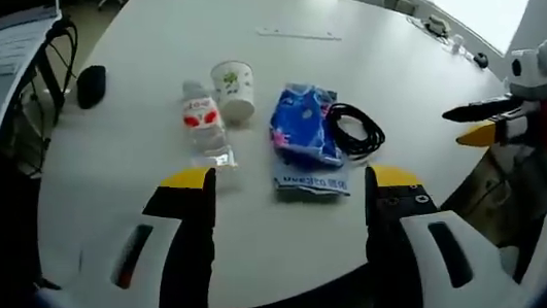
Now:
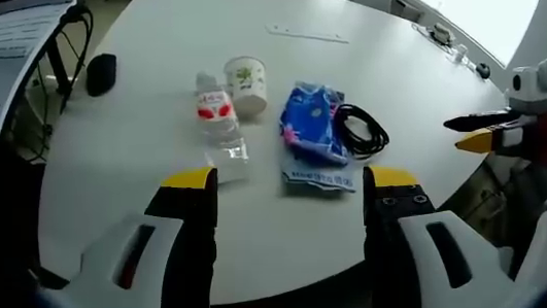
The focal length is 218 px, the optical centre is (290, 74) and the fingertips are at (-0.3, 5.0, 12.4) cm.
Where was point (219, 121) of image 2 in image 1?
[205, 128]
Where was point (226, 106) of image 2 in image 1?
[212, 112]
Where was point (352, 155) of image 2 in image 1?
[347, 155]
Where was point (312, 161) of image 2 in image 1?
[304, 165]
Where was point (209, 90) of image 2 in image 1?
[195, 96]
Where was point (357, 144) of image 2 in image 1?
[352, 144]
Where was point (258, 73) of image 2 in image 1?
[245, 77]
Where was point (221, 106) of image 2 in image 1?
[207, 113]
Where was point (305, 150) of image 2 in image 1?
[296, 154]
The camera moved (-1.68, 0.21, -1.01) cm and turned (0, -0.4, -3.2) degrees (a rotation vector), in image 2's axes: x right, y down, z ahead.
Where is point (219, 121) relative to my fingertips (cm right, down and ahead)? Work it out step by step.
Same point in image 1: (205, 128)
Lens distortion: too large to triangulate
Depth by eye ≈ 25.4 cm
Right of the camera ≈ -8.7 cm
Down from the camera ≈ 5.7 cm
Offset = (right, down, depth) - fingertips = (-8.7, 5.7, 25.4) - (-0.3, 5.0, 12.4) = (-8.4, 0.7, 13.0) cm
Would closing now pinch that exact spot? no
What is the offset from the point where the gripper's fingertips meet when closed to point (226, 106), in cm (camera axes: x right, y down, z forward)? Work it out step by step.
Same point in image 1: (212, 112)
Lens distortion: too large to triangulate
Depth by eye ≈ 27.2 cm
Right of the camera ≈ -8.3 cm
Down from the camera ≈ 4.1 cm
Offset = (right, down, depth) - fingertips = (-8.3, 4.1, 27.2) - (-0.3, 5.0, 12.4) = (-8.0, -0.9, 14.8) cm
Would closing now pinch that exact spot? no
